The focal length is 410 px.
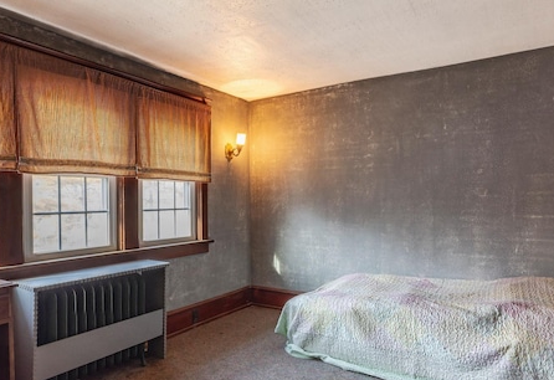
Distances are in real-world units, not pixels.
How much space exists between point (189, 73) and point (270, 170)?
153 cm

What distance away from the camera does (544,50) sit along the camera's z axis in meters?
3.70

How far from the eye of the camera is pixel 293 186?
477cm

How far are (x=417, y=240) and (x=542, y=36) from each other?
1.93m

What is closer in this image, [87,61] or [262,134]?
[87,61]

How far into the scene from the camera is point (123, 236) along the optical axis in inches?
131

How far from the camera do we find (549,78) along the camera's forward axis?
145 inches

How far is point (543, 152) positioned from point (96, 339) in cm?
385

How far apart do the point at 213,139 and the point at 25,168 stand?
2.18 meters

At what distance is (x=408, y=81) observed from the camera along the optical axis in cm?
421

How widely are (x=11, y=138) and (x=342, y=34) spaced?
243 centimetres

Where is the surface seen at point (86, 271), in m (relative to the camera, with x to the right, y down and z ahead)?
(-1.40, 0.60, 2.82)

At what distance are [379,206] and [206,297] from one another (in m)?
2.04

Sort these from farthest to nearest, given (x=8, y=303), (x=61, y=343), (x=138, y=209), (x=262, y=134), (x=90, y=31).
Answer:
1. (x=262, y=134)
2. (x=138, y=209)
3. (x=90, y=31)
4. (x=61, y=343)
5. (x=8, y=303)

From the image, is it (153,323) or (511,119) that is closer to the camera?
(153,323)

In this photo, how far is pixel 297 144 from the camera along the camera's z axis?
4.77 meters

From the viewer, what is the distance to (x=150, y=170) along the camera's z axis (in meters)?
3.52

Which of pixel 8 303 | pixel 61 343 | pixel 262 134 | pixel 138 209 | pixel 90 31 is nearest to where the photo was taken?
pixel 8 303

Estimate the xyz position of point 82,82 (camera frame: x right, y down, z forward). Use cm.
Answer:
(-145, -80, 294)

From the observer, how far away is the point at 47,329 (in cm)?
238

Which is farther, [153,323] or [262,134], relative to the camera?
[262,134]

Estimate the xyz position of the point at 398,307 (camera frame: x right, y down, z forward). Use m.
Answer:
(0.88, 0.87, 3.05)

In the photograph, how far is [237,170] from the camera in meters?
4.82
